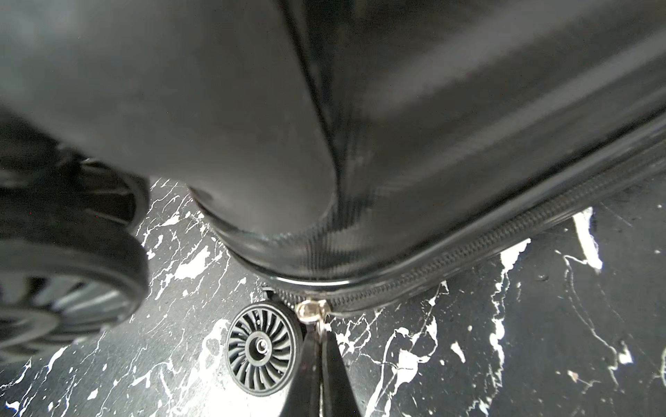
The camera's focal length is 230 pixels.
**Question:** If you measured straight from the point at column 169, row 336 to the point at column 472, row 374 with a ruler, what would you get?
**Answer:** Straight line: 0.249 m.

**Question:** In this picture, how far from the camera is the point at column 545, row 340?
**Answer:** Roughly 0.147 m.

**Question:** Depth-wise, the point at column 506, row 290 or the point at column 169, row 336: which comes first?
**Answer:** The point at column 506, row 290, by the look of it.

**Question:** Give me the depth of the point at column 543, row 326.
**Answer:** Maybe 0.150 m.

